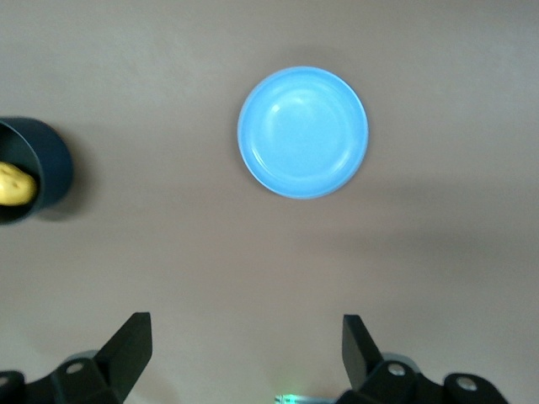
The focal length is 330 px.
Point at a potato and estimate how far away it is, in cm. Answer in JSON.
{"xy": [15, 183], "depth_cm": 50.7}
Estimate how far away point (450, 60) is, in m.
0.48
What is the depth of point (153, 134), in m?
0.54
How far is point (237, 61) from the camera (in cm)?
50.1
